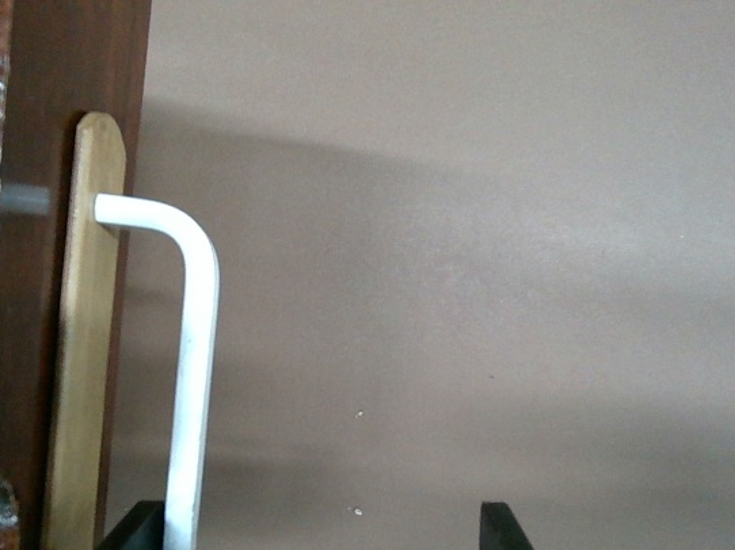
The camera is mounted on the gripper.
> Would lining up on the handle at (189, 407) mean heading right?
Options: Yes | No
No
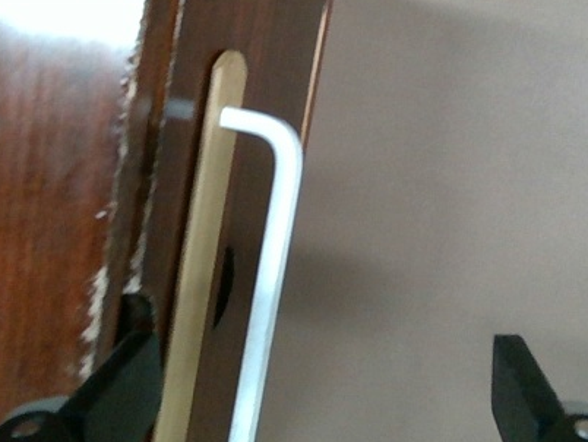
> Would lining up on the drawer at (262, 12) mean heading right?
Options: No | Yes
No
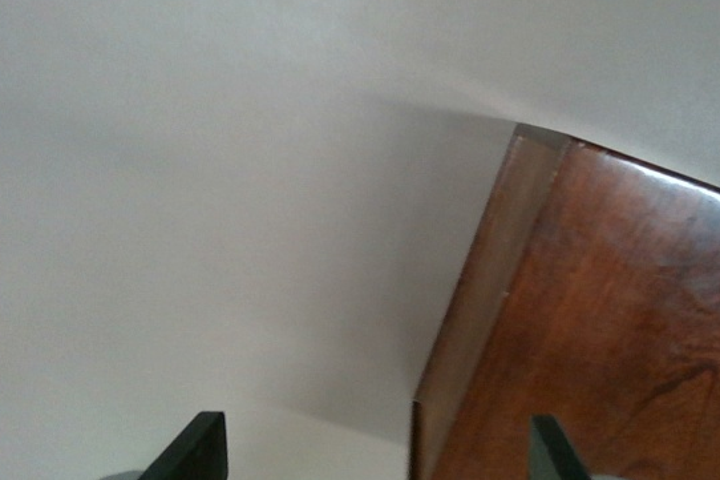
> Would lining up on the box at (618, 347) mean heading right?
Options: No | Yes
Yes
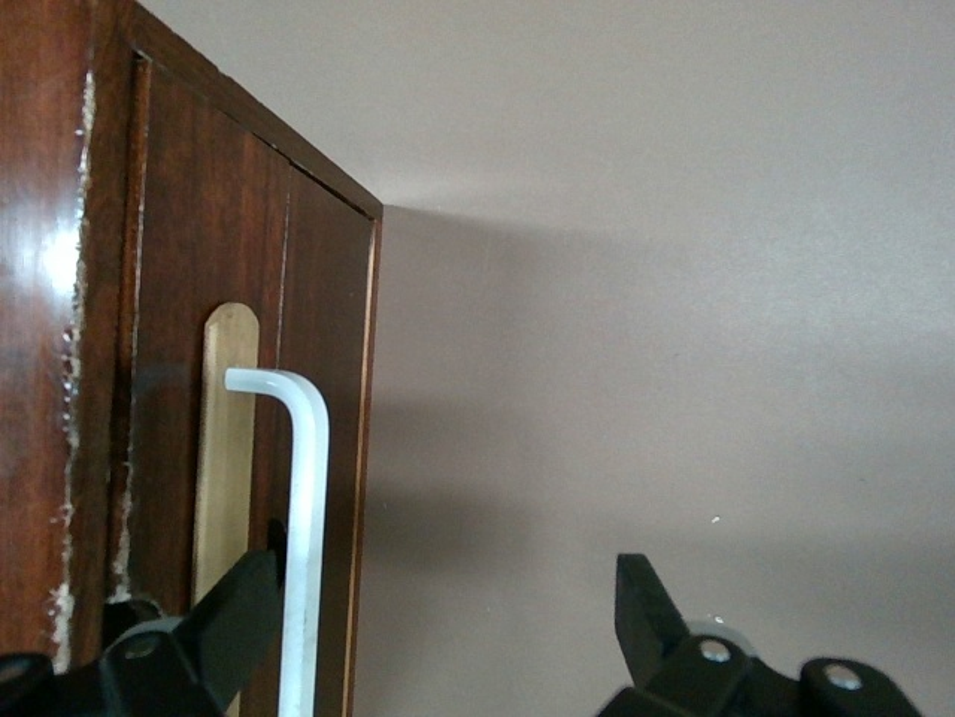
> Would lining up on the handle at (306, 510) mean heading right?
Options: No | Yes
No
